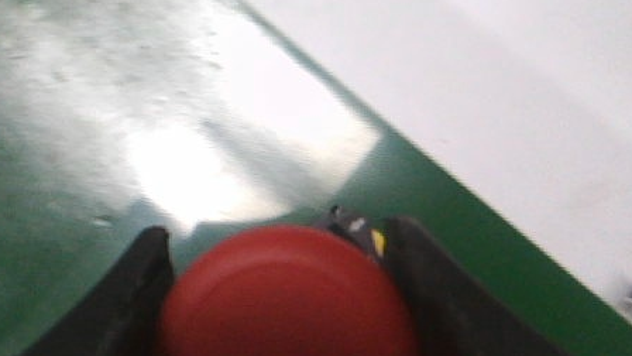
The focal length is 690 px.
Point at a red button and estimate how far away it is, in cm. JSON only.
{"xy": [287, 343], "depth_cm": 9.1}
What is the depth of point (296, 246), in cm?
9.7
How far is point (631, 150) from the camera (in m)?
0.283
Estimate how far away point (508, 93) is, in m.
0.287
